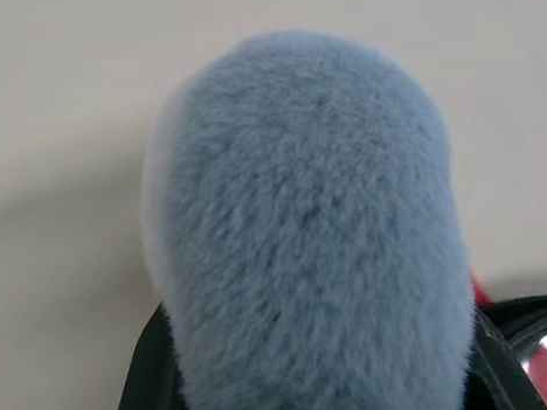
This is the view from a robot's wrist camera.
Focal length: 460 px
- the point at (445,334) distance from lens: 6 cm.
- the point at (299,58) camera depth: 7 cm.
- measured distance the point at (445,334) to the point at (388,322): 1 cm.
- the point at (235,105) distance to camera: 6 cm.
